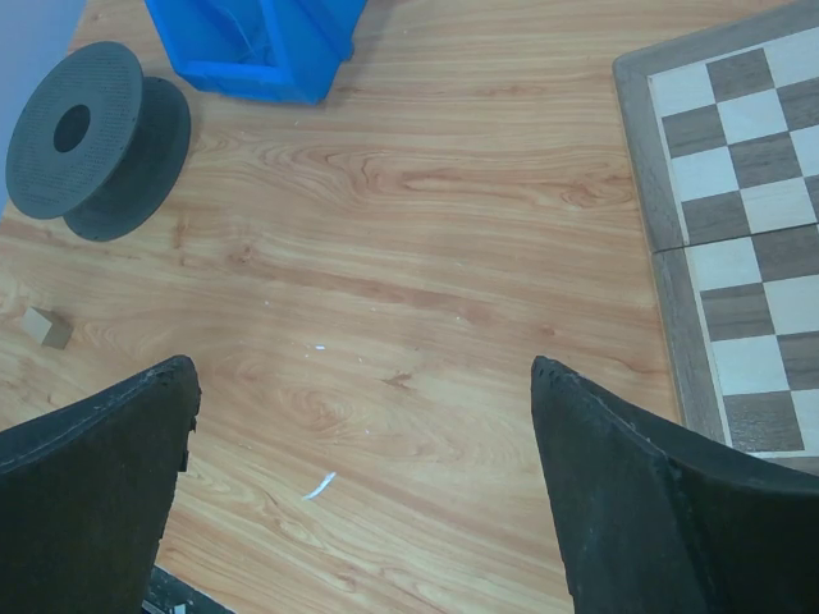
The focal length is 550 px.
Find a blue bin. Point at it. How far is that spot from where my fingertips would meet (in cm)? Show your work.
Where the fingertips would meet: pixel (357, 370), depth ≈ 14.9 cm
Blue bin: pixel (284, 50), depth ≈ 43.8 cm
Ahead = object depth − fingertip depth = 43.8 − 14.9 = 28.9 cm
Right of the fingertips ≈ -7.0 cm
Down from the fingertips ≈ -22.1 cm
Straight-line distance = √(ahead² + right² + down²) = √(28.9² + (-7.0)² + (-22.1)²) = 37.0 cm
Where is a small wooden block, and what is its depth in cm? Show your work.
Pixel: (44, 325)
Edge pixels: (23, 317), (68, 339)
Apparent size = √((68 − 23)² + (339 − 317)²) = 50 px
Physical size ≈ 5.4 cm
Depth = focal length × physical size ÷ apparent size = 550 × 5.4 ÷ 50 = 59.4 cm
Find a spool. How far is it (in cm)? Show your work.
Pixel: (100, 134)
Edge pixels: (56, 217), (142, 74)
Apparent size = √((142 − 56)² + (217 − 74)²) = 167 px
Physical size ≈ 16.1 cm
Depth = focal length × physical size ÷ apparent size = 550 × 16.1 ÷ 167 = 53.0 cm
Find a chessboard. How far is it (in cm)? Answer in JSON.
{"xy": [774, 102], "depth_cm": 32.0}
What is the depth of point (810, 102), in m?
0.312
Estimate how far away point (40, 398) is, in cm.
57.2
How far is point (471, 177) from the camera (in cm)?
42.2
